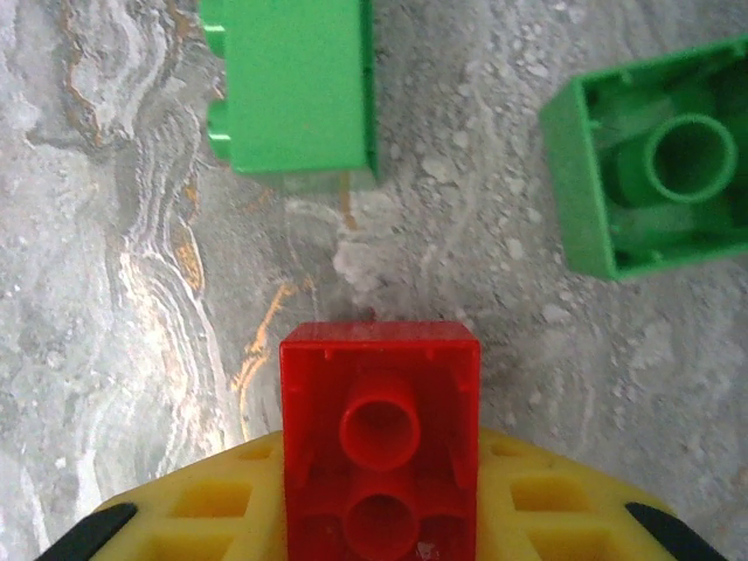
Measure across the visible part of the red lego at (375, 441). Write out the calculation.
Actual size ~ 3.1 cm
Endpoints: (284, 441), (477, 441)
Size in the image = 477 - 284 = 193 px
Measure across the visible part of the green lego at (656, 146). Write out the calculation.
Actual size ~ 3.2 cm
Endpoints: (638, 62), (682, 264)
Size in the image = sqrt((682 - 638)**2 + (264 - 62)**2) = 207 px
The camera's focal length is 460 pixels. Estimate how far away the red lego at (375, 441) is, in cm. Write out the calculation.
Depth = focal length * actual size / size in the image = 460 * 3.1 / 193 = 7.4 cm
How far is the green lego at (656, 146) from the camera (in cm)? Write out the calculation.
Depth = focal length * actual size / size in the image = 460 * 3.2 / 207 = 7.1 cm
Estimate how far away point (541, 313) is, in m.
0.094
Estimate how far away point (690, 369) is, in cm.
9.3
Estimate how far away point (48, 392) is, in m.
0.103
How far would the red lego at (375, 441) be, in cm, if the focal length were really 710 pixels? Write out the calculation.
Depth = focal length * actual size / size in the image = 710 * 3.1 / 193 = 11.4 cm
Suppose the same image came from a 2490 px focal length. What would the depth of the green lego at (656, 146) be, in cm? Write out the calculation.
Depth = focal length * actual size / size in the image = 2490 * 3.2 / 207 = 38.5 cm
